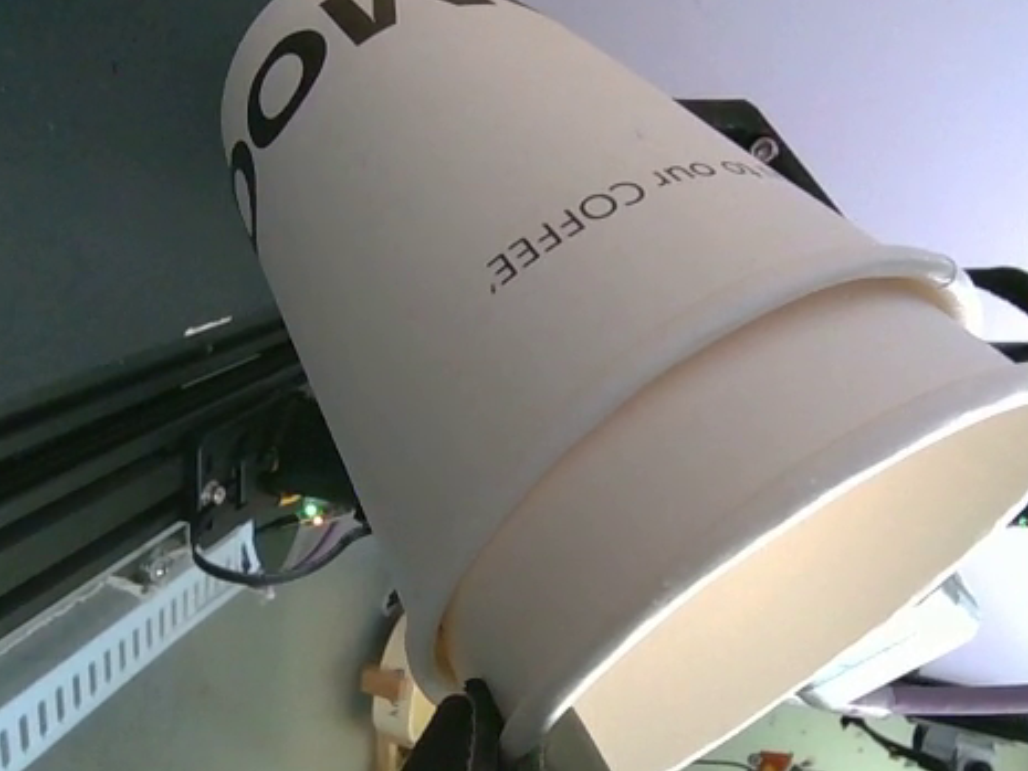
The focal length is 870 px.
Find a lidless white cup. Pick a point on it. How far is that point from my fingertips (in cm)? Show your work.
Where the fingertips would meet: pixel (502, 737), depth ≈ 9.6 cm
Lidless white cup: pixel (640, 398), depth ≈ 7.9 cm
Ahead = object depth - fingertip depth = 7.9 - 9.6 = -1.7 cm
Right of the fingertips ≈ 1.2 cm
Down from the fingertips ≈ -3.7 cm
Total distance = √(ahead² + right² + down²) = √((-1.7)² + 1.2² + (-3.7)²) = 4.2 cm
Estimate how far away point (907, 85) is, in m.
0.658
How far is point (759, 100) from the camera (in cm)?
68.9
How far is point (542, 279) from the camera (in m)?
0.089
